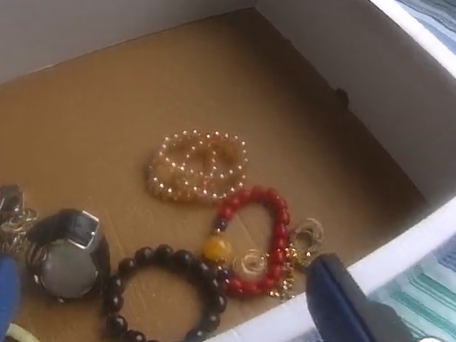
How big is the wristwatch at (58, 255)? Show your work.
Real size: about 4.8 cm
Edge pixels: (27, 257), (109, 252)
Size in the image = sqrt((109 - 27)^2 + (257 - 252)^2) = 82 px
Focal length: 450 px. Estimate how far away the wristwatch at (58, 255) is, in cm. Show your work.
Distance from the camera = focal length * real size / size in the image = 450 * 4.8 / 82 = 26.3 cm
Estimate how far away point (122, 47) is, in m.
0.410
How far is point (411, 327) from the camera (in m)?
0.232
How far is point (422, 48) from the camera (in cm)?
25.2
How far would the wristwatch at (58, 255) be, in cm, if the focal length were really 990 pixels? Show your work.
Distance from the camera = focal length * real size / size in the image = 990 * 4.8 / 82 = 58.0 cm
